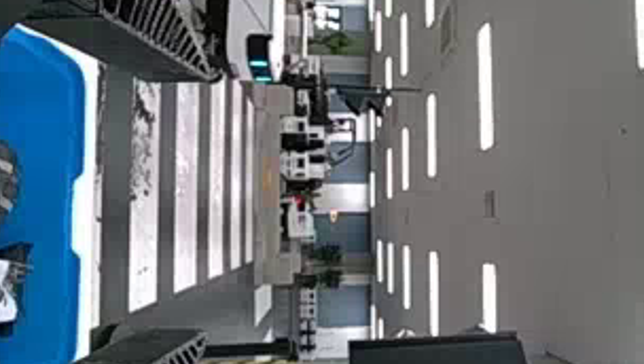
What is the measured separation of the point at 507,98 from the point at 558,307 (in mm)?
1989

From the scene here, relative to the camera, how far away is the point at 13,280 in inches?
18.15

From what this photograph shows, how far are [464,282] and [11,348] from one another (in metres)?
5.294

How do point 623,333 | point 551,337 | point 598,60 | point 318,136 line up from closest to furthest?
1. point 623,333
2. point 598,60
3. point 551,337
4. point 318,136

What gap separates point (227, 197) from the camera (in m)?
5.130

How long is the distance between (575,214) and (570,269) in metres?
0.379

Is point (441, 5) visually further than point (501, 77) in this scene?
Yes

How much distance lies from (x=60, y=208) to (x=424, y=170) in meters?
7.304

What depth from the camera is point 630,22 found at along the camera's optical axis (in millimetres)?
2364

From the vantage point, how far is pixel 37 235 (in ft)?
1.635

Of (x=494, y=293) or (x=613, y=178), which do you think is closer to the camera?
(x=613, y=178)

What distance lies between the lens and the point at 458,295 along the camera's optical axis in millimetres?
5480

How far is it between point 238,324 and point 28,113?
5502 mm

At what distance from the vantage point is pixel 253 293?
22.145ft

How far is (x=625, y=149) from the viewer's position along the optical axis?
2357 mm

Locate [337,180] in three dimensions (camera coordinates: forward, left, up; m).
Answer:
(12.717, -0.470, 0.018)

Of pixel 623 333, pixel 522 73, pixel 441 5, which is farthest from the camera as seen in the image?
pixel 441 5

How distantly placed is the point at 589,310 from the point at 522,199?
1.256m

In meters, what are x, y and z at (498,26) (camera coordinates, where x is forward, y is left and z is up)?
(4.443, -1.755, 1.546)

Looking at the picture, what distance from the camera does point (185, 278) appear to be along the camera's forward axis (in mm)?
3635

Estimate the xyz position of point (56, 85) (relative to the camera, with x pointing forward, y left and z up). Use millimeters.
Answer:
(509, 272, 99)

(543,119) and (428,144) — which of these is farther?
(428,144)

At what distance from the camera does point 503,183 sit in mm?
4177
